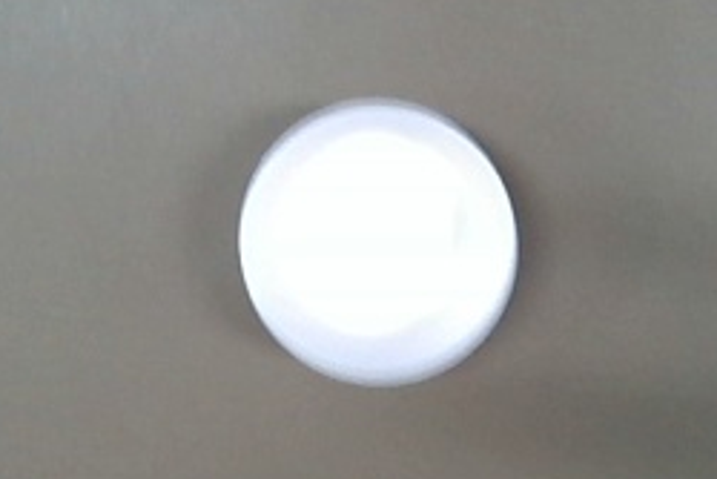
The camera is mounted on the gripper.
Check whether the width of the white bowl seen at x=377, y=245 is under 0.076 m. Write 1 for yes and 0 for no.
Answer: 0
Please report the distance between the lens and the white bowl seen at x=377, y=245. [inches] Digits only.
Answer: 20.1
